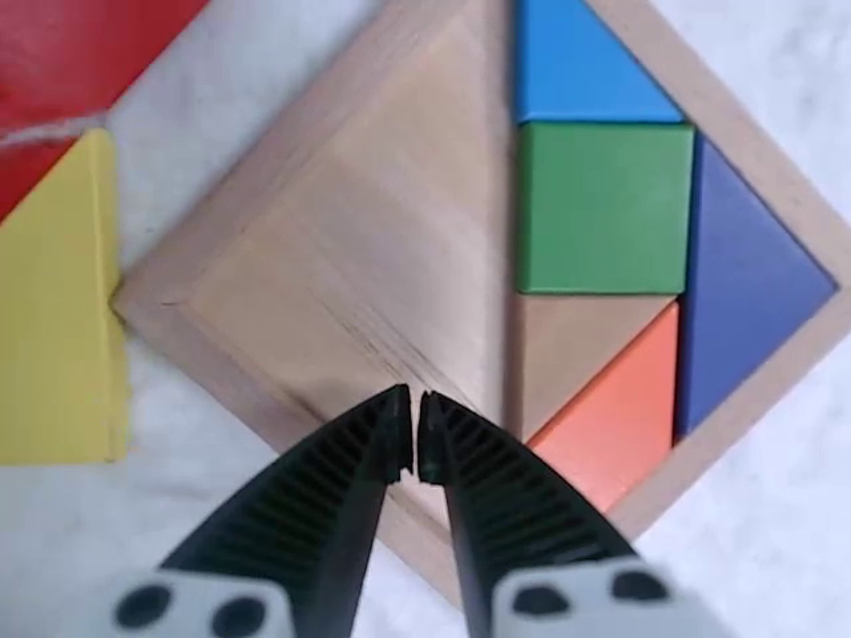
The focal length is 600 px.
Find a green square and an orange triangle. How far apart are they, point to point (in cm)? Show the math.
Green square: pixel (605, 206), depth ≈ 12.5 cm
Orange triangle: pixel (612, 425), depth ≈ 13.2 cm
Gap in the image plane ≈ 4.7 cm
Depth gap = 13.2 − 12.5 = 0.7 cm
Distance = √(gap in the image plane² + depth gap²) = √(4.7² + 0.7²) = 4.8 cm
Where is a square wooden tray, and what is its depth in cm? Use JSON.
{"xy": [200, 339], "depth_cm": 12.9}
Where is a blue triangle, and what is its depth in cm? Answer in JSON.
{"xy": [579, 60], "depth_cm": 12.2}
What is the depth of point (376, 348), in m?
0.133
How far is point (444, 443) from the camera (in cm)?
10.8
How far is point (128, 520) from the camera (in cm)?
13.6
